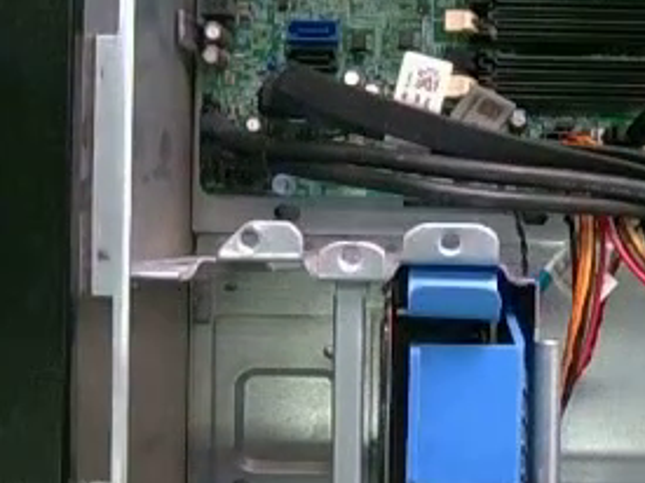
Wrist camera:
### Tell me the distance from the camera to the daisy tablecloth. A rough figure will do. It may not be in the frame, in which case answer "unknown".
unknown

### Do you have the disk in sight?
Yes

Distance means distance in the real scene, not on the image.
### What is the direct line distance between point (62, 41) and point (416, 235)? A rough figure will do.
They're about 7 cm apart.

